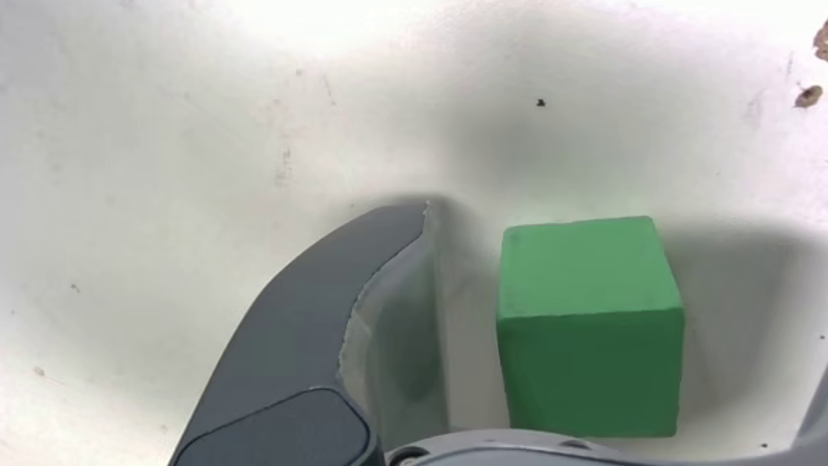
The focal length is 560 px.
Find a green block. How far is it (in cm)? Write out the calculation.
Pixel: (592, 332)
Edge pixels: (498, 327), (683, 327)
Apparent size = 683 - 498 = 185 px
Actual size: about 3.7 cm
Depth = focal length * actual size / apparent size = 560 * 3.7 / 185 = 11.2 cm
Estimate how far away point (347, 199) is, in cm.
16.0
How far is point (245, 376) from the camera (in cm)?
8.0
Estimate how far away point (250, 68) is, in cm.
14.3
